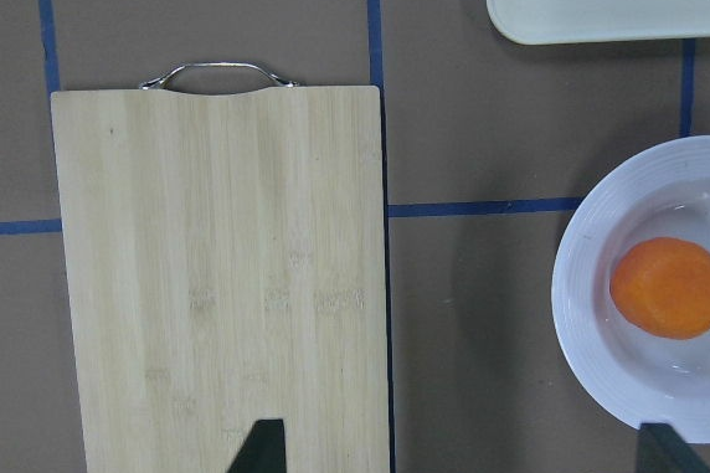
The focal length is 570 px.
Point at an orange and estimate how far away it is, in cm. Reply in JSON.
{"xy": [668, 286], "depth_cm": 41.1}
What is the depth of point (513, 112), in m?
0.440
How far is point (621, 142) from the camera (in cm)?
44.9
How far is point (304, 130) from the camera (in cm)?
42.6
